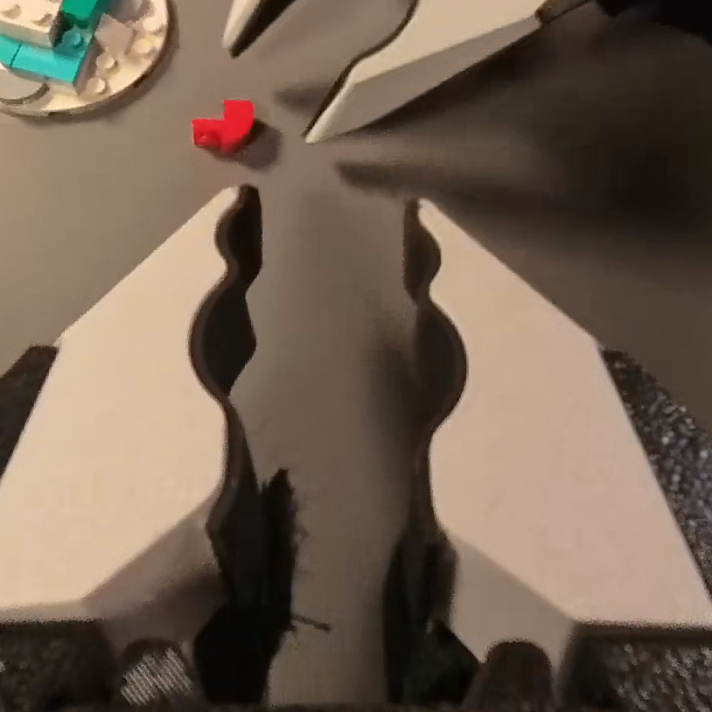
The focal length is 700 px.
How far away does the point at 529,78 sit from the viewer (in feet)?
0.704

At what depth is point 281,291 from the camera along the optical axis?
0.595 feet

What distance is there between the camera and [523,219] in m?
0.202

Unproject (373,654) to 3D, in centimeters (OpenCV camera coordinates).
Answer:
(0.3, 6.5, 16.6)

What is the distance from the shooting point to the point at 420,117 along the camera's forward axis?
0.203m

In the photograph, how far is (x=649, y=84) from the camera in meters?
0.224

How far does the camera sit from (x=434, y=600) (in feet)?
0.260

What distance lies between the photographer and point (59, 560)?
0.226 feet

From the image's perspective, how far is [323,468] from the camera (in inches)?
6.82

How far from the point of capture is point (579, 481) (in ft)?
0.259
